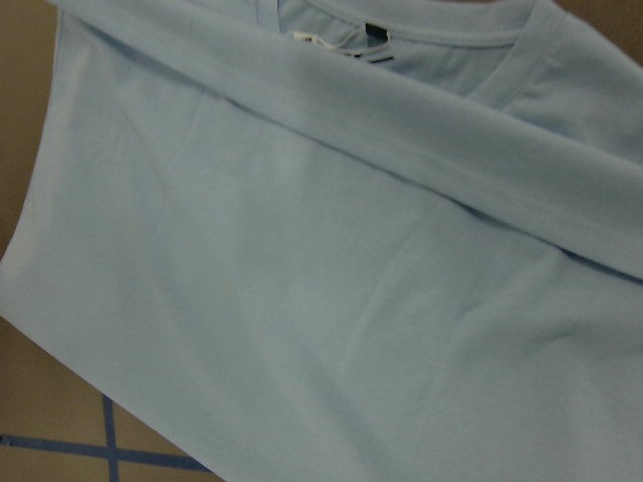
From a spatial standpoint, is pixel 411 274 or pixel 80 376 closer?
pixel 411 274

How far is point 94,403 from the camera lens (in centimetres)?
37.4

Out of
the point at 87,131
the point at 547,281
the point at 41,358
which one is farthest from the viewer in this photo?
the point at 41,358

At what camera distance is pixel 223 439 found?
0.329 metres

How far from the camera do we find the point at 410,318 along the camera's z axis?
28.6cm

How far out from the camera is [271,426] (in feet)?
1.034

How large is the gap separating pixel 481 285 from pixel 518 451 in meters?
0.095

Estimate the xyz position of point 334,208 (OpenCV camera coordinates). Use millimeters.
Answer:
(7, -20, 301)

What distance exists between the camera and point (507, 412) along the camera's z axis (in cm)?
26.5

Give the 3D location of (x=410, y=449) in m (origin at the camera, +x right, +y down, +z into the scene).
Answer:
(0.054, 0.129, 0.285)

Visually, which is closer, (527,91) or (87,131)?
(527,91)

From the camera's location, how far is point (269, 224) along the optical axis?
315 mm

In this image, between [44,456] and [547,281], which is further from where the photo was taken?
[44,456]

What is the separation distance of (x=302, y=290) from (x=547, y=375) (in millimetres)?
153

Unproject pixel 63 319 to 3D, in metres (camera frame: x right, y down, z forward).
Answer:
(-0.213, 0.066, 0.381)

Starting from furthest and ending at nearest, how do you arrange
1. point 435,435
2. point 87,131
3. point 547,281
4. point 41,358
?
point 41,358, point 87,131, point 435,435, point 547,281

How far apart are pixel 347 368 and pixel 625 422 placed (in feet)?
0.508

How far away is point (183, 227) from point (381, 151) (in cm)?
15.3

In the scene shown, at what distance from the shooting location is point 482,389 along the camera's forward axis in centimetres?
27.1

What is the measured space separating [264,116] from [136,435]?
26.2 centimetres

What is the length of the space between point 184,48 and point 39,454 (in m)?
0.360

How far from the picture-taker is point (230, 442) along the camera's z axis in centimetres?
32.7

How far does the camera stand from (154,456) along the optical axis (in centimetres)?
35.5
